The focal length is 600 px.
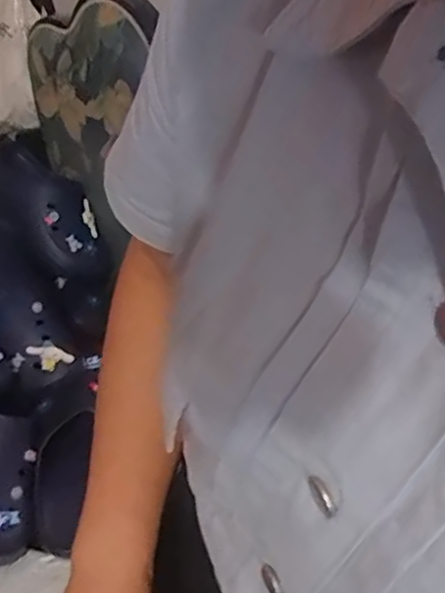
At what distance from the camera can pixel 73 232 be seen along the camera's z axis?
94.5cm

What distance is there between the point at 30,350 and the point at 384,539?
0.701 meters

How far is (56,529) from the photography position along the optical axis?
0.771 m

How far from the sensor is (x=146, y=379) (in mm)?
440

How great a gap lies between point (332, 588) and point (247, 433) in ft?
0.207

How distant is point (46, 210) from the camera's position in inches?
36.63

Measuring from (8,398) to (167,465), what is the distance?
1.525 feet

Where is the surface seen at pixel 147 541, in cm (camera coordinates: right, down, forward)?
(-5.0, 16.1, 40.3)

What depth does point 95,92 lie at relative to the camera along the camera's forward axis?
80.6cm

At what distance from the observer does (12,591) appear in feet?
2.383

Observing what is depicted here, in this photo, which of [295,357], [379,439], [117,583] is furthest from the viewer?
[117,583]

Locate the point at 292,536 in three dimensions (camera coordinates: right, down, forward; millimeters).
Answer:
(27, 93, 239)

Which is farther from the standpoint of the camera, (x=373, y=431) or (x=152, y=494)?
(x=152, y=494)

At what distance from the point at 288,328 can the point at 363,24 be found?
0.345 ft

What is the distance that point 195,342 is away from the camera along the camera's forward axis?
0.837 ft

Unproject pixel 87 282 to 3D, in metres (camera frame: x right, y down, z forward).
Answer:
(-0.216, -0.023, 0.956)

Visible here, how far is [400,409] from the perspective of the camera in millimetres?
192

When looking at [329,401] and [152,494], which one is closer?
[329,401]

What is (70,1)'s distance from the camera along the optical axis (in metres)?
1.593

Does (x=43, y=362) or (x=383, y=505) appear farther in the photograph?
(x=43, y=362)

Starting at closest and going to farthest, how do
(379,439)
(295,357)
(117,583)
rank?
(379,439)
(295,357)
(117,583)

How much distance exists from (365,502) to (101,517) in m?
0.252

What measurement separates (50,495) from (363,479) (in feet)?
2.178
